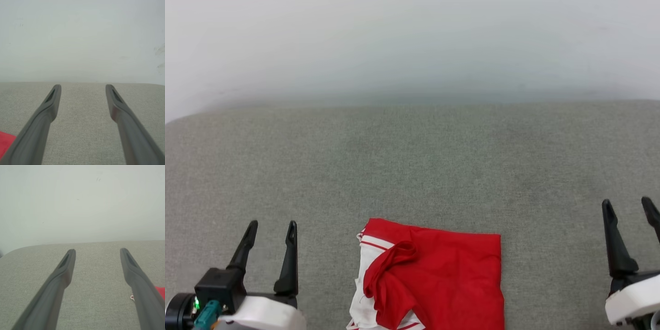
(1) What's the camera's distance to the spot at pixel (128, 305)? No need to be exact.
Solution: 226mm.
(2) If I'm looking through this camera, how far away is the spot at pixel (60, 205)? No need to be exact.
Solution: 617mm.
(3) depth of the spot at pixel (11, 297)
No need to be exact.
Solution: 292mm.
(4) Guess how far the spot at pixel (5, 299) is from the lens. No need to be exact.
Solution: 288mm.
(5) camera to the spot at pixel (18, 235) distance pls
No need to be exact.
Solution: 745mm.
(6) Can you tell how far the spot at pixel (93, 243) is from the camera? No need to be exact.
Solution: 489mm.
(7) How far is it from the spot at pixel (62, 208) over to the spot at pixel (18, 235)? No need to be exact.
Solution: 332mm.
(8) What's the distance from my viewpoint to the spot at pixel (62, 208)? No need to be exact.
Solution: 622mm.
